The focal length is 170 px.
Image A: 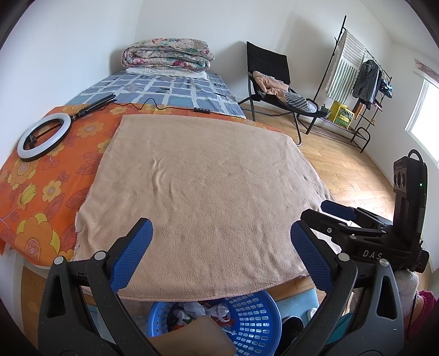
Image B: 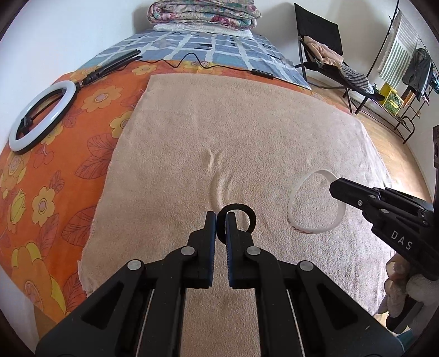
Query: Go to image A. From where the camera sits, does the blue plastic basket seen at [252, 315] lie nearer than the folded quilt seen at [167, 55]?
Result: Yes.
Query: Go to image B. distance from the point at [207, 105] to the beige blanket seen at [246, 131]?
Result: approx 0.087 m
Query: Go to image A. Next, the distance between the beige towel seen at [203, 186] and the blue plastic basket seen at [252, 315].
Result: About 0.345 m apart.
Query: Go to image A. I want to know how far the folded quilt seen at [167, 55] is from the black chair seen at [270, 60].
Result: Straight line: 1.076 m.
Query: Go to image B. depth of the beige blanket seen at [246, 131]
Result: The beige blanket seen at [246, 131] sits about 0.268 m away.
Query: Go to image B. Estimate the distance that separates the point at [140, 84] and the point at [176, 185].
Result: Around 0.284 m, point to point.
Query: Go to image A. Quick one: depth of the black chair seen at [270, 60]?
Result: Estimated at 1.465 m.
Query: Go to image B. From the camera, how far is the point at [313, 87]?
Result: I'd estimate 1.286 m.
